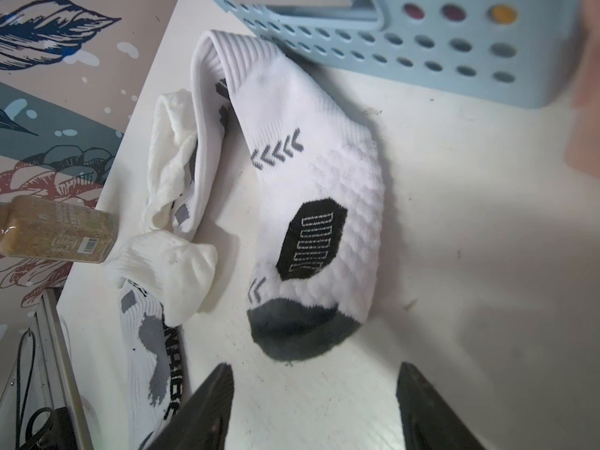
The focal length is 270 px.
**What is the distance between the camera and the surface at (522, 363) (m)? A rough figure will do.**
0.10 m

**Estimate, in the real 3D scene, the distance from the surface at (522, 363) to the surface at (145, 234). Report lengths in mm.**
263 mm

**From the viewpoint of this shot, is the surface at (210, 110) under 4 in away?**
no

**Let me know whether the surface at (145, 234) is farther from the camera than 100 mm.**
yes

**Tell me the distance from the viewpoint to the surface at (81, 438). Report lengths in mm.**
293 mm

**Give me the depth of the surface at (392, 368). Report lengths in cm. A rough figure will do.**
13 cm

